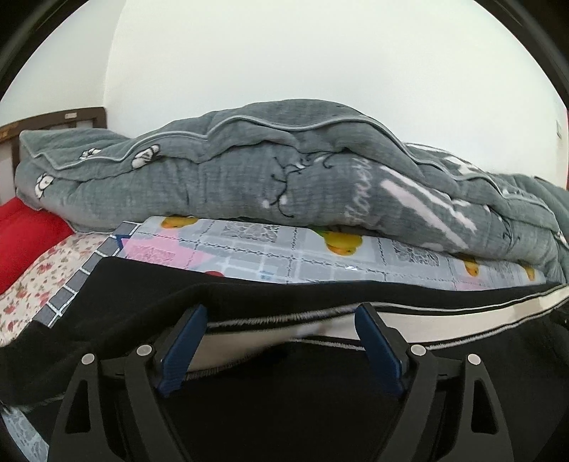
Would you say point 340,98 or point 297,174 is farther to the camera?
point 340,98

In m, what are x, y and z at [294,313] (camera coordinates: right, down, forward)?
(0.009, 0.045, 0.141)

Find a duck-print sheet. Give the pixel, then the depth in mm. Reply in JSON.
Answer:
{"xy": [284, 256], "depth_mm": 264}

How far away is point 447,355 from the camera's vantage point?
14.2cm

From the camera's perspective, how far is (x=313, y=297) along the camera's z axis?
0.473 ft

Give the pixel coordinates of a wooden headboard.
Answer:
(53, 119)

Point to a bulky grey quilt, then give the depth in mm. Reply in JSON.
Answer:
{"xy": [284, 177], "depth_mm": 302}

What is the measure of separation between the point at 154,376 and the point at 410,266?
0.967ft

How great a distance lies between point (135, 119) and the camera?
544 mm

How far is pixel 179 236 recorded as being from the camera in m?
0.28

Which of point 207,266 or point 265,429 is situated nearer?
point 265,429

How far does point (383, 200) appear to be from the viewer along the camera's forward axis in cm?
25.2

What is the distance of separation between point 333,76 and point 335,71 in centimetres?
1.5

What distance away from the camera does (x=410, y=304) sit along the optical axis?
0.555ft

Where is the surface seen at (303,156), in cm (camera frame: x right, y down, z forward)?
(3.5, -13.6, 31.4)

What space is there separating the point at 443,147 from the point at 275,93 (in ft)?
1.57

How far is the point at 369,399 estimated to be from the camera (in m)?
0.12

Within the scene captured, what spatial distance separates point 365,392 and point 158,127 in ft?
2.62

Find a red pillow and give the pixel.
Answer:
[25, 241]

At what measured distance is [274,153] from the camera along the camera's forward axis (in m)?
0.31

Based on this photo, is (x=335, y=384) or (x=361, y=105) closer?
(x=335, y=384)
